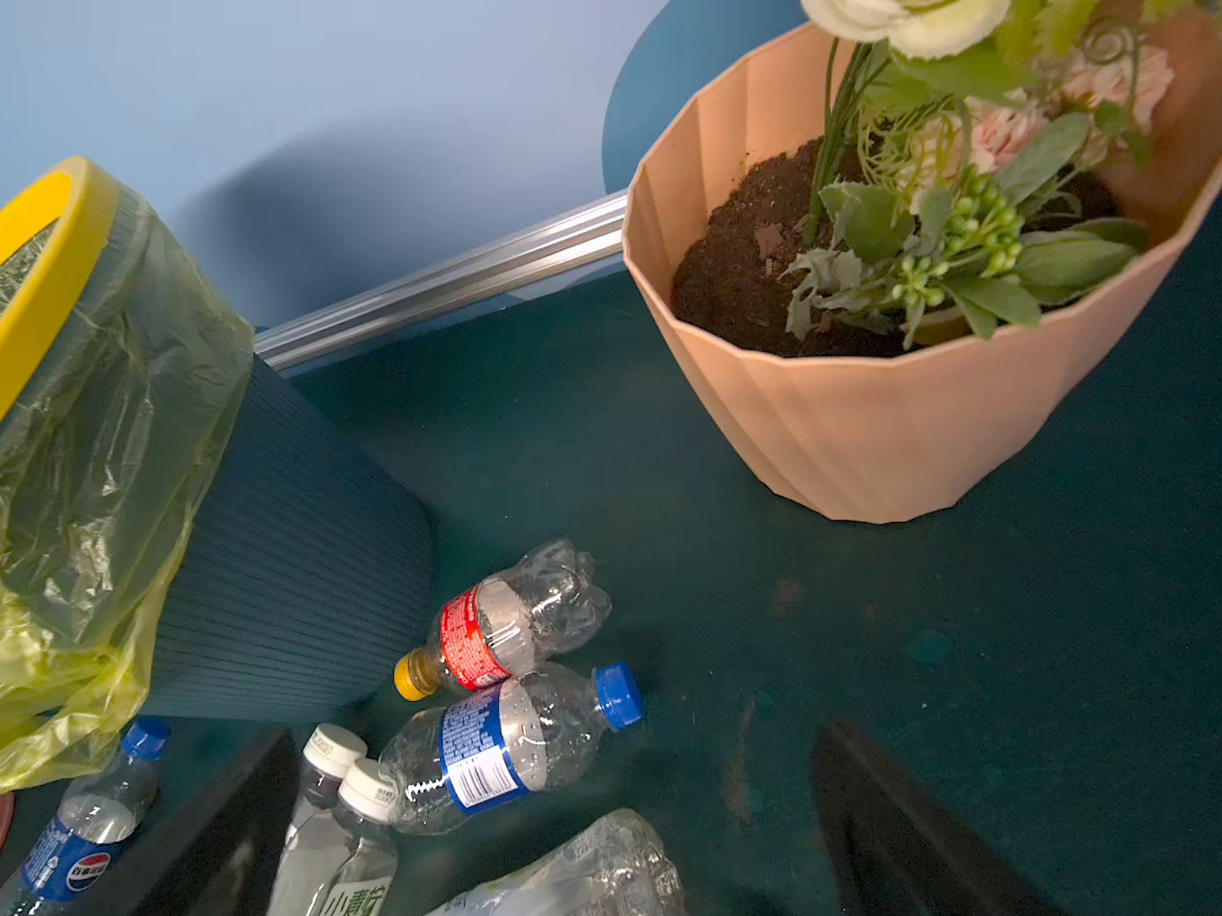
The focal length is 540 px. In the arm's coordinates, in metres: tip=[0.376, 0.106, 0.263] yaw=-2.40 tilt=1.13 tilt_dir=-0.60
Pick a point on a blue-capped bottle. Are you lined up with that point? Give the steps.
Blue-capped bottle: pixel (491, 749)
Spot straight below the gripper: (742, 810)
Offset right in the image ≈ -0.116 m
Offset up in the image ≈ 0.027 m
Image right, in the arm's axes = (cos(yaw), sin(yaw)) = (cos(-2.40), sin(-2.40)) = (-0.737, -0.675)
Image up, in the arm's axes = (-sin(yaw), cos(yaw)) = (0.675, -0.737)
Move = offset right × image right + offset up × image up = -0.116 × (-0.737, -0.675) + 0.027 × (0.675, -0.737) = (0.104, 0.058) m
New position = tip + move = (0.376, 0.106) + (0.104, 0.058) = (0.480, 0.164) m
Length of the move = √(0.104² + 0.058²) = 0.119 m
Lined up (within 0.02 m)? 0.119 ≥ 0.02, so no
